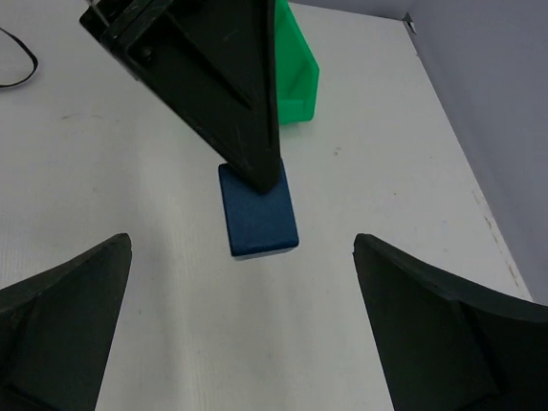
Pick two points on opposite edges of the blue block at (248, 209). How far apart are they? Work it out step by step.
Actual span: about 2.9 cm
Edge pixels: (225, 213), (290, 202)
Span in pixels = sqrt((290 - 225)^2 + (213 - 202)^2) = 66 px
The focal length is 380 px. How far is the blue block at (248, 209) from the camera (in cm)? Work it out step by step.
Distance = focal length * actual span / span in pixels = 380 * 2.9 / 66 = 16.7 cm
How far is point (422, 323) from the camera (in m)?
0.093
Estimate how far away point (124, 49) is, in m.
0.132
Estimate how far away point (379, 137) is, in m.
0.548
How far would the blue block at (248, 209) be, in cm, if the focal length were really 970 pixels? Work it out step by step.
Distance = focal length * actual span / span in pixels = 970 * 2.9 / 66 = 42.6 cm
